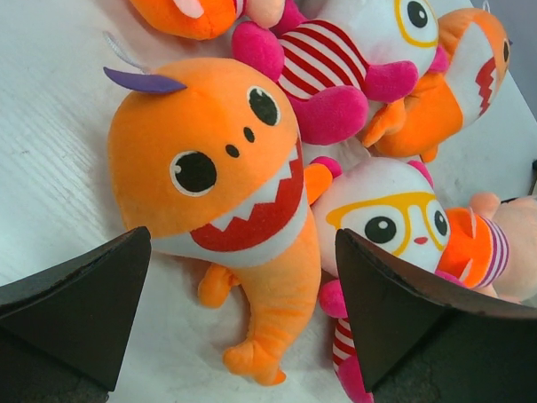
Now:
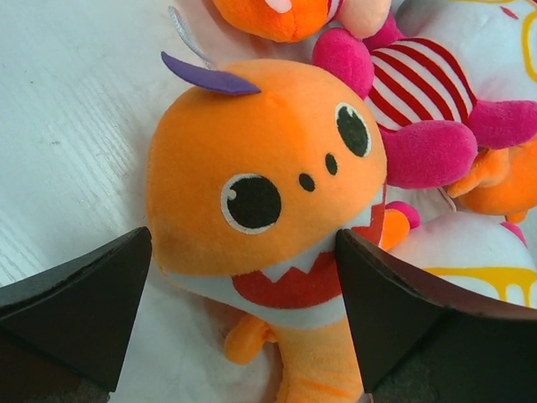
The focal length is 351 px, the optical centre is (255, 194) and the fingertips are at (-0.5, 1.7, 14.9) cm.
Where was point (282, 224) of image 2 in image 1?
[219, 185]
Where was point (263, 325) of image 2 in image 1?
[225, 271]
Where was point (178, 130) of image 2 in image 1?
[128, 126]
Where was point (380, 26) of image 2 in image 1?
[279, 16]
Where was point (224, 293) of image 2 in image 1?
[187, 248]
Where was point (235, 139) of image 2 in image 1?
[173, 127]
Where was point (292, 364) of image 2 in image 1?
[255, 299]
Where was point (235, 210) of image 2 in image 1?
[182, 180]
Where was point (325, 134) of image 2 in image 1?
[241, 113]
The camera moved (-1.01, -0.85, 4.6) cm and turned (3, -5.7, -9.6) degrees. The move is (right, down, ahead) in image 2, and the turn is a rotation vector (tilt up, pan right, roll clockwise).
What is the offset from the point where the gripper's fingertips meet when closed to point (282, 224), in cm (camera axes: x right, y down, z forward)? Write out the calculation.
Match in image 1: (219, 185)
Lens distortion: small
Corrected for the turn = (219, 185) rotated by (-3, 5.7, 9.6) degrees = (254, 200)
Parallax in x = 254 - 282 = -28 px
Pixels from centre = 254 - 255 = -1 px
Depth = (focal length × move right - pixels from centre × move ahead) / parallax = (351 × (-1.01) - (-1) × 4.6) / (-28) = (-354.51 - (-4.6)) / (-28) = -349.91 / (-28) = 12.5 cm
Right of the camera = (x - centre x) × depth / focal length = (282 - 255) × 12.5 / 351 = 1.0 cm
Down from the camera = (y - centre y) × depth / focal length = (224 - 194) × 12.5 / 351 = 1.1 cm
From the fingertips = (right, down, depth) - fingertips = (1.0, 1.1, 12.5) - (-0.5, 1.7, 14.9) = (1.5, -0.6, -2.4) cm
Between the fingers? no
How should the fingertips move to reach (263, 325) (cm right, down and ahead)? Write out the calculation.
Match in image 1: (225, 271)
Lens distortion: small
Corrected for the turn = (225, 271) rotated by (-3, 5.7, 9.6) degrees = (246, 287)
Parallax in y = 287 - 325 = -38 px
Pixels from centre = 287 - 194 = 93 px
Depth = (focal length × move down - pixels from centre × move ahead) / parallax = (351 × (-0.85) - 93 × 4.6) / (-38) = (-298.35 - 427.8) / (-38) = -726.15 / (-38) = 19.1 cm
Right of the camera = (x - centre x) × depth / focal length = (263 - 255) × 19.1 / 351 = 0.4 cm
Down from the camera = (y - centre y) × depth / focal length = (325 - 194) × 19.1 / 351 = 7.1 cm
From the fingertips = (right, down, depth) - fingertips = (0.4, 7.1, 19.1) - (-0.5, 1.7, 14.9) = (0.9, 5.4, 4.2) cm
Between the fingers? no
